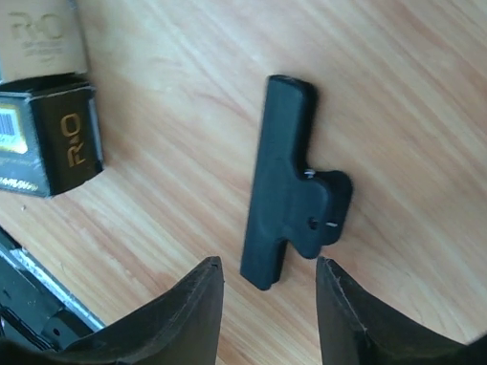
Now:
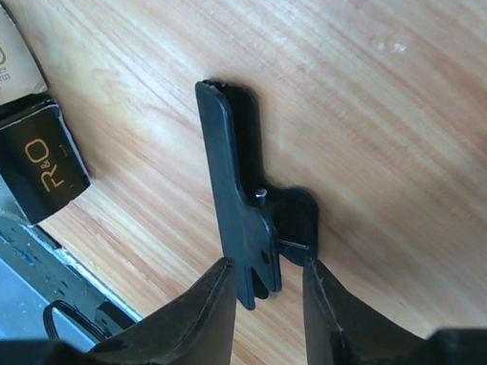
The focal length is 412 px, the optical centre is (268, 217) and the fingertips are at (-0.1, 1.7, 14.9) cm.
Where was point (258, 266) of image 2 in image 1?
[298, 236]
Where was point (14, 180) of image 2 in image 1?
[45, 148]
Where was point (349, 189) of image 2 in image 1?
[383, 173]
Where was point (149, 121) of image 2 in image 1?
[199, 109]
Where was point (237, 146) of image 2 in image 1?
[301, 128]
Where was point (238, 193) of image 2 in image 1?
[292, 169]
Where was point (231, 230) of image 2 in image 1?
[266, 208]
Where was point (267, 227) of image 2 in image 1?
[324, 195]
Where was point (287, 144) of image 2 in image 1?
[336, 133]
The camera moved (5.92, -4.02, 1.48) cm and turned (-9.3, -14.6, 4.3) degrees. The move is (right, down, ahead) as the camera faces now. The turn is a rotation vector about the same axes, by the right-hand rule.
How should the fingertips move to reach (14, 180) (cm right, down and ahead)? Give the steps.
Same point in image 1: (45, 148)
Lens distortion: small
With the camera's turn undone = (45, 148) rotated by (9.3, 14.6, -4.3) degrees = (155, 99)
Disparity in x = 155 - 14 = 141 px
Pixels from centre = 155 - 268 = -113 px
Depth = (focal length × move right - pixels from centre × move ahead) / disparity = (412 × 5.92 - (-113) × 1.48) / 141 = (2439.04 - (-167.24)) / 141 = 2606.28 / 141 = 18.5 cm
Right of the camera = (x - centre x) × depth / focal length = (14 - 268) × 18.5 / 412 = -11.4 cm
Down from the camera = (y - centre y) × depth / focal length = (180 - 217) × 18.5 / 412 = -1.7 cm
From the fingertips = (right, down, depth) - fingertips = (-11.4, -1.7, 18.5) - (-0.1, 1.7, 14.9) = (-11.3, -3.4, 3.6) cm
If I closed now, would that point be between the fingertips? no
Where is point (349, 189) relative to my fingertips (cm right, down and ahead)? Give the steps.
Same point in image 1: (383, 173)
Lens distortion: small
With the camera's turn undone = (383, 173) rotated by (9.3, 14.6, -4.3) degrees = (507, 80)
Disparity in x = 507 - 349 = 158 px
Pixels from centre = 507 - 268 = 239 px
Depth = (focal length × move right - pixels from centre × move ahead) / disparity = (412 × 5.92 - 239 × 1.48) / 158 = (2439.04 - 353.72) / 158 = 2085.32 / 158 = 13.2 cm
Right of the camera = (x - centre x) × depth / focal length = (349 - 268) × 13.2 / 412 = 2.6 cm
Down from the camera = (y - centre y) × depth / focal length = (189 - 217) × 13.2 / 412 = -0.9 cm
From the fingertips = (right, down, depth) - fingertips = (2.6, -0.9, 13.2) - (-0.1, 1.7, 14.9) = (2.7, -2.6, -1.7) cm
If I closed now, would that point be between the fingertips? no
